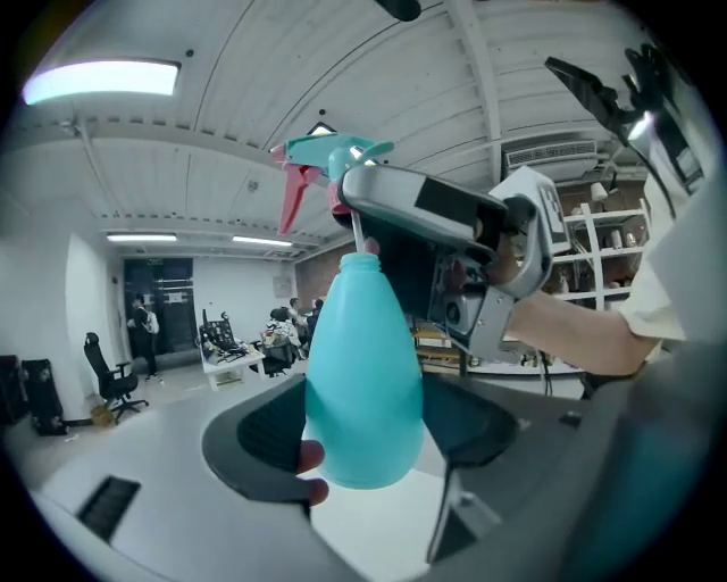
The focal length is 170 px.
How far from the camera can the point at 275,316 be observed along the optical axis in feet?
8.56

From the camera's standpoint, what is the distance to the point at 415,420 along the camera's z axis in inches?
2.88

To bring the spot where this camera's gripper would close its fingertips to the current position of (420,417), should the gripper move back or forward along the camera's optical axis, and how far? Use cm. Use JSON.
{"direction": "back", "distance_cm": 3.3}

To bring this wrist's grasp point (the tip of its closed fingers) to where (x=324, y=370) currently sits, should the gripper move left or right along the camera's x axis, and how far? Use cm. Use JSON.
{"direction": "left", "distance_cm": 2.5}

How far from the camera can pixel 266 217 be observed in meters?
3.09

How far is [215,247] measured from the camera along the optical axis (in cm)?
367.7

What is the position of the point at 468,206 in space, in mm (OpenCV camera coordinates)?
(53, -42, 73)

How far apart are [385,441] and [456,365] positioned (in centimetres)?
281.1

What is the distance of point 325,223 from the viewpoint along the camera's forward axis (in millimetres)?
3811

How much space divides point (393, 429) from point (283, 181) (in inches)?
113.83

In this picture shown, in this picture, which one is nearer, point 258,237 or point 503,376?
point 503,376

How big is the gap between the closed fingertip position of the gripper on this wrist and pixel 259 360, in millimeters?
2034

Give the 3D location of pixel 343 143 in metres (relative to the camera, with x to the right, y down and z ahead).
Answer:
(-0.013, -0.104, 0.099)

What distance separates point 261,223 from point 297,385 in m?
4.14

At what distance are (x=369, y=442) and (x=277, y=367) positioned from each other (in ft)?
8.78

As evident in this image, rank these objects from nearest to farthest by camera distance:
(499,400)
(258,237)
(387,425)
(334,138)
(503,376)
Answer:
(499,400) < (387,425) < (334,138) < (503,376) < (258,237)

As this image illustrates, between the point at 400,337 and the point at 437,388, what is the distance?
3.0cm

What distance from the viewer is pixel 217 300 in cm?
391.9

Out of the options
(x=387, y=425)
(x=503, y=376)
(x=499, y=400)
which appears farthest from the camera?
(x=503, y=376)

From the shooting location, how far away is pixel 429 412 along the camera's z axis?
0.07 meters

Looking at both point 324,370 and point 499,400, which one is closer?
point 499,400

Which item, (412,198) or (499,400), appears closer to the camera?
(499,400)

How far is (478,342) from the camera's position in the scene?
96mm

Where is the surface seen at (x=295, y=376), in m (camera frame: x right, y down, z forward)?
(-0.034, 0.044, 0.079)

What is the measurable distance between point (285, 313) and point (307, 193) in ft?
6.61

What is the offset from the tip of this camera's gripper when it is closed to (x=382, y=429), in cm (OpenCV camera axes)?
(0.1, 1.0, -4.5)

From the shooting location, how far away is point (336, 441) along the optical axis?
0.07 metres
